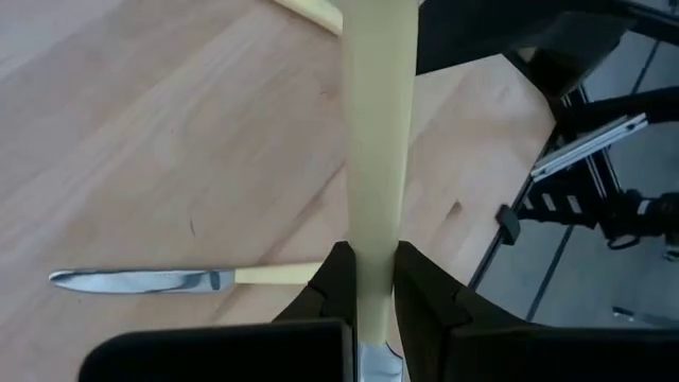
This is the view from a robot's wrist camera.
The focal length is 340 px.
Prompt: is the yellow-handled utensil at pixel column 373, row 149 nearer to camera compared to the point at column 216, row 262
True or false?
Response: True.

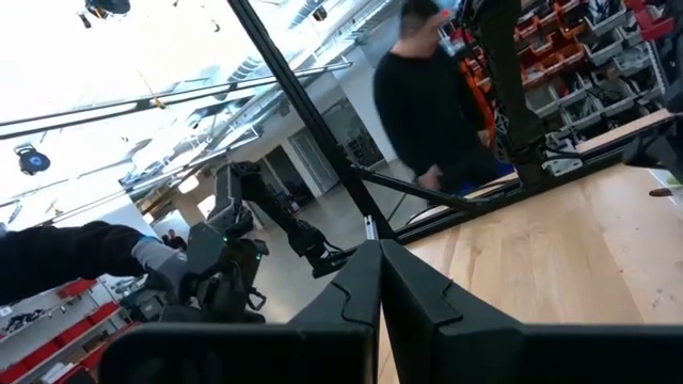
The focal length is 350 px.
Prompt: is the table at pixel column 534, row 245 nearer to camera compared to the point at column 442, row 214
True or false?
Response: True.

